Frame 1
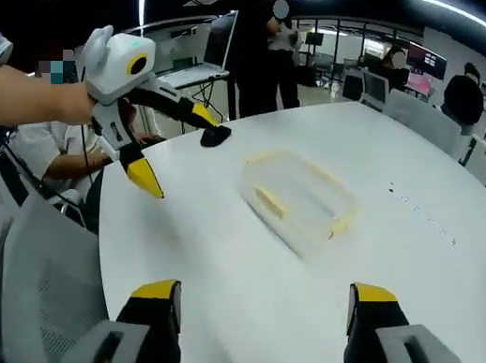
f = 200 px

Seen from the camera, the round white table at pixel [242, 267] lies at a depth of 10.2 in.
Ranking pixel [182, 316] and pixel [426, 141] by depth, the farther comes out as pixel [426, 141].
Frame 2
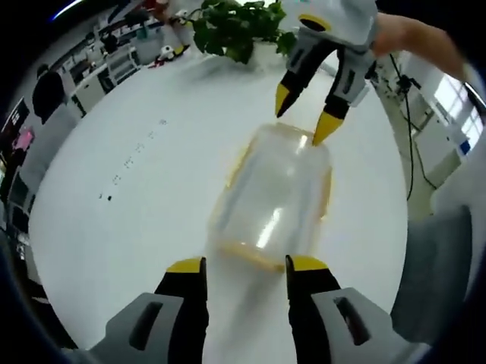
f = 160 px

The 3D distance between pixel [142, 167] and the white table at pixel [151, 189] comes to 2.3 in.
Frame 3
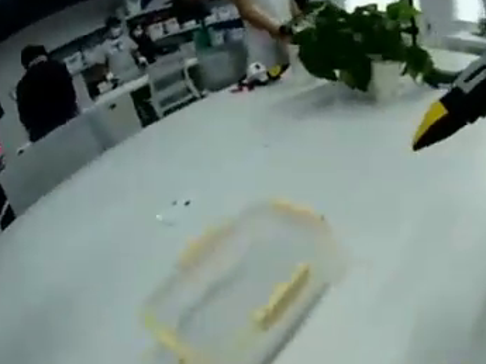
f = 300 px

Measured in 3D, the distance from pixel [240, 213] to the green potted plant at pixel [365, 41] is 20.3 in.
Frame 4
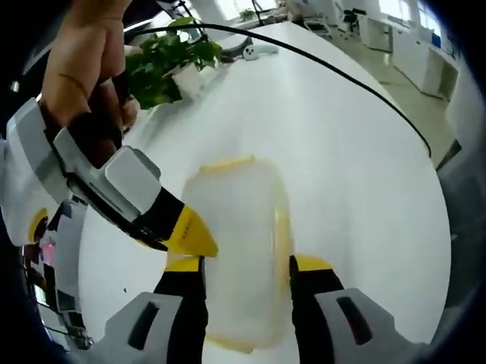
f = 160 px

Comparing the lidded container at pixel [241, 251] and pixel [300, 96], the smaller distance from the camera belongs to the lidded container at pixel [241, 251].
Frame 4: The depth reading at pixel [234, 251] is 7.5 in.
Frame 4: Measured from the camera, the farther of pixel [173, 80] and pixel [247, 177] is pixel [173, 80].
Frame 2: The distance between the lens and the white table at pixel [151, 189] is 9.5 in.
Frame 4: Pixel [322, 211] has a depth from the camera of 6.8 in.
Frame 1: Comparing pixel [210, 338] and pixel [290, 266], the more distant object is pixel [290, 266].
